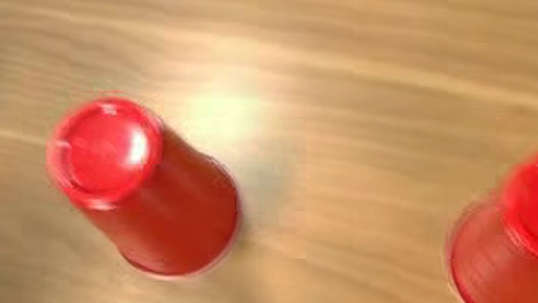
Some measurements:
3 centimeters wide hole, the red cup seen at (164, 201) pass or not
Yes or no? No
